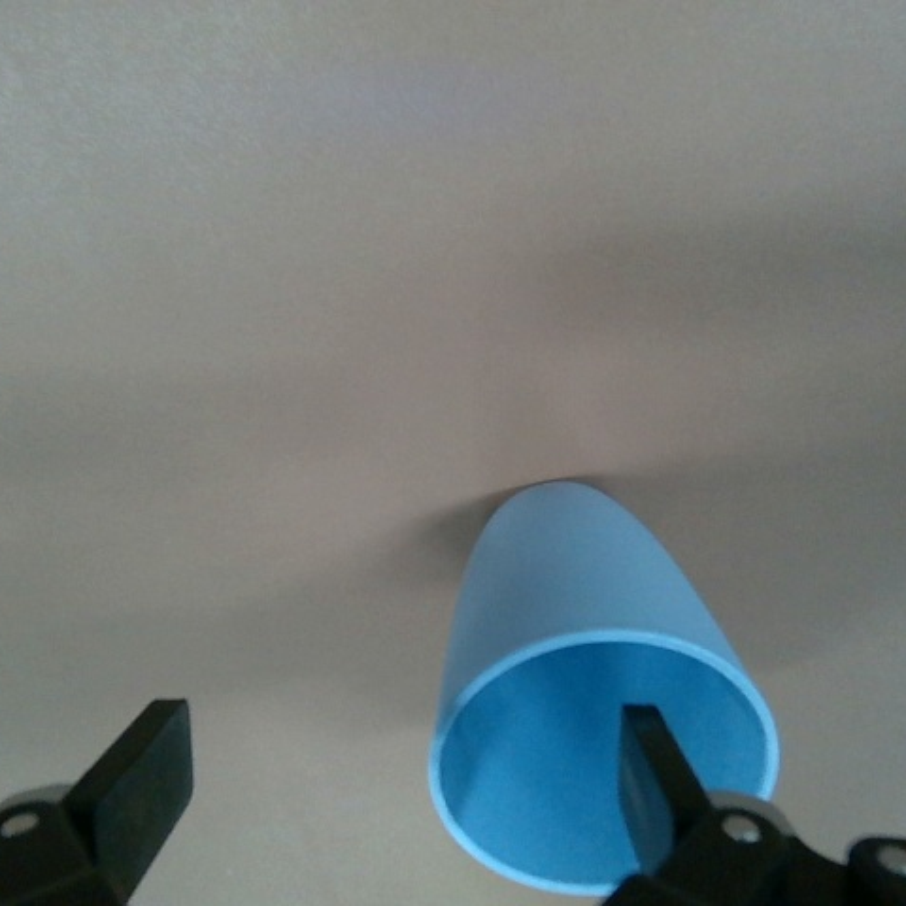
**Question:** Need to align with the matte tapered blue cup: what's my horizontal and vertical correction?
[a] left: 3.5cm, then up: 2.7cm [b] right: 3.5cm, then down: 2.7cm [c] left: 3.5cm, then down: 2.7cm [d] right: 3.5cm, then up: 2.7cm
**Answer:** d

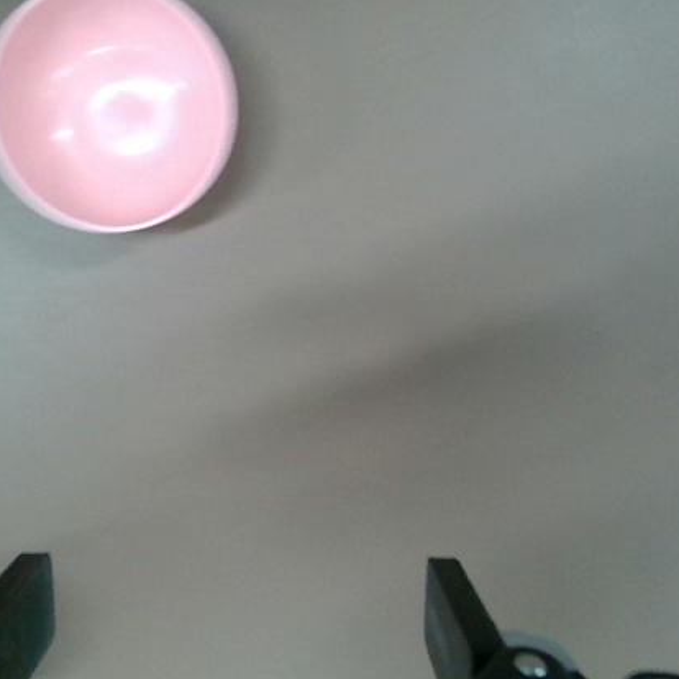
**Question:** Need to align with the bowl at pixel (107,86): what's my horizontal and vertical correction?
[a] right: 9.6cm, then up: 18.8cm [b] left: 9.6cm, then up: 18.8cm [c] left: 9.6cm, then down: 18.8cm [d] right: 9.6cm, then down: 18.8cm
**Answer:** b

